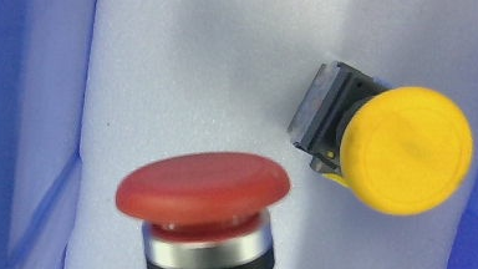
If the camera pans steadily, which direction, left or right, makes the yellow button seen at (406, 142) drop out of view soonest? left
If this photo were rotated 90 degrees clockwise, would the yellow button seen at (406, 142) end up below or above the red-capped button seen at (220, 189)? below
Would a line sliding down from the top of the photo reach the red-capped button seen at (220, 189) before the yellow button seen at (406, 142)? no
